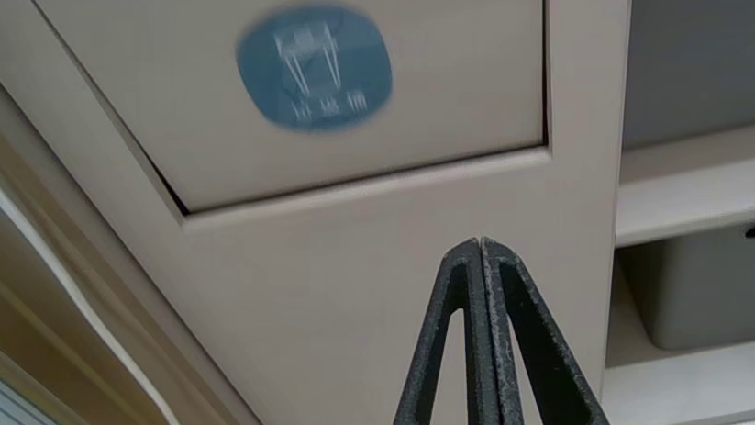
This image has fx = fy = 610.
Question: Left or right: which way does the built-in trash bin seen at x=727, y=283 travel to reach the round blue sticker in this shot?
Answer: left

Question: Is the 5.3 in finger gap wide enough to fit the round blue sticker? (Y/N)
Answer: Y.

Question: As seen in the frame, should the round blue sticker be carried up or down to reach the built-in trash bin seen at x=727, y=283?
Answer: down

